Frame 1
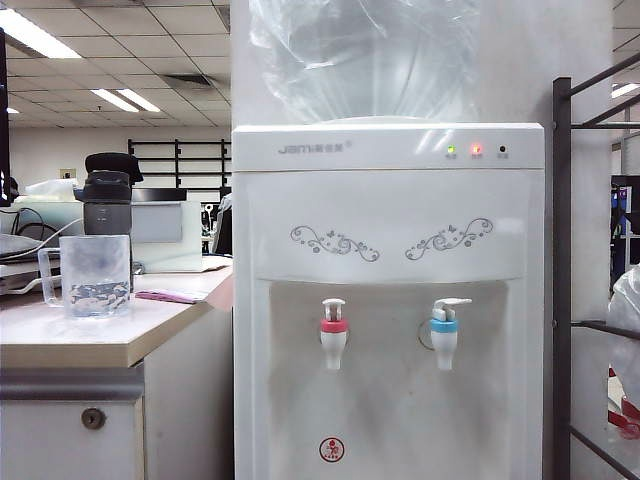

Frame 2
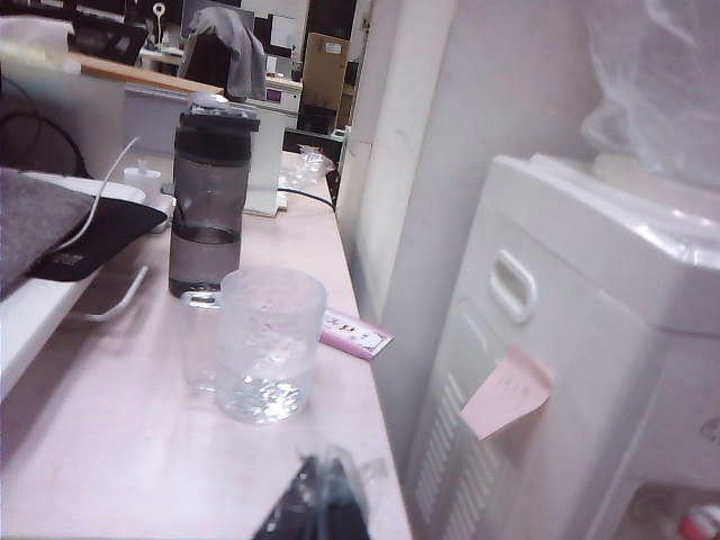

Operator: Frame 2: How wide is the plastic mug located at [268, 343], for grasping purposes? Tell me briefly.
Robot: The plastic mug located at [268, 343]: about 7.3 cm.
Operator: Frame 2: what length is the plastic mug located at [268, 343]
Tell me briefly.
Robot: close to 12.2 cm
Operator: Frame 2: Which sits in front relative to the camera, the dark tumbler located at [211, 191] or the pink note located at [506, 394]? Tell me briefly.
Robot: The pink note is closest.
